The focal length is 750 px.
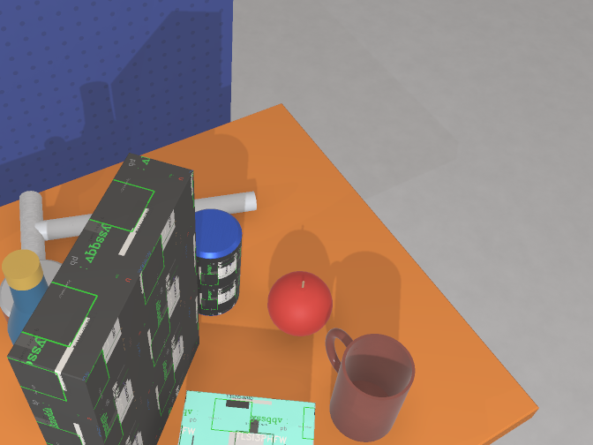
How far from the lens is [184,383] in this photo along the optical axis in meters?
0.808

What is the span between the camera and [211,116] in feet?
4.232

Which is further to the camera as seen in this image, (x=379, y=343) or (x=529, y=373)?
(x=529, y=373)

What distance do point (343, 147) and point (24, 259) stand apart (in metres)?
1.569

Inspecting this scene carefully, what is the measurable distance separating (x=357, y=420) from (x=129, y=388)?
0.253 meters

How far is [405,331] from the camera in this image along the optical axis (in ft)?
2.864

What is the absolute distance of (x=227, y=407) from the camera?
2.353 feet

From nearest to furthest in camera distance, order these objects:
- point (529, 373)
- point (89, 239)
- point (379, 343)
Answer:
point (89, 239) → point (379, 343) → point (529, 373)

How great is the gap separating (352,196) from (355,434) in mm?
336

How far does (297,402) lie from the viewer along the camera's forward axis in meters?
0.727

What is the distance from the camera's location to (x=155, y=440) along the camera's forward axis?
0.752 meters

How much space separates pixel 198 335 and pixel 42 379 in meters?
0.323

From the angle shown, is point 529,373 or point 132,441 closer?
point 132,441

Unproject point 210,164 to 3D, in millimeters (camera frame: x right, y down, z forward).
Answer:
(-116, -78, 1008)

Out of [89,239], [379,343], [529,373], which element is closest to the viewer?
[89,239]

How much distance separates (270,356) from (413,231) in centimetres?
117.1

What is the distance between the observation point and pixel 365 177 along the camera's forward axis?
6.749 ft

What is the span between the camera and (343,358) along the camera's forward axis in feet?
2.396

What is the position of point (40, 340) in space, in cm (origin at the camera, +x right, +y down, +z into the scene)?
(-17.4, 8.0, 50.5)

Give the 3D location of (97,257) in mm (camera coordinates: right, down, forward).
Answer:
(-147, 26, 551)

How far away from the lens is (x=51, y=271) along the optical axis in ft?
2.758

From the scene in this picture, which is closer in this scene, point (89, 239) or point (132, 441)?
point (89, 239)

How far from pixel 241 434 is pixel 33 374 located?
25.1 cm
